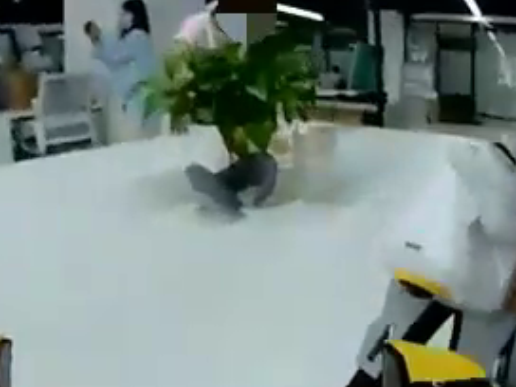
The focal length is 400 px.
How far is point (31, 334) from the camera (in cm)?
33.9
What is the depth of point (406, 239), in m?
0.169
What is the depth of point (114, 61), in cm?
280.0
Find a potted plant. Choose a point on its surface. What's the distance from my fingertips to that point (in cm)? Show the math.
Where the fingertips would meet: pixel (193, 303), depth ≈ 12.4 cm
Potted plant: pixel (234, 88), depth ≈ 70.8 cm
Ahead = object depth - fingertip depth = 70.8 - 12.4 = 58.4 cm
Right of the fingertips ≈ 6.1 cm
Down from the fingertips ≈ -15.9 cm
Total distance = √(ahead² + right² + down²) = √(58.4² + 6.1² + (-15.9)²) = 60.8 cm
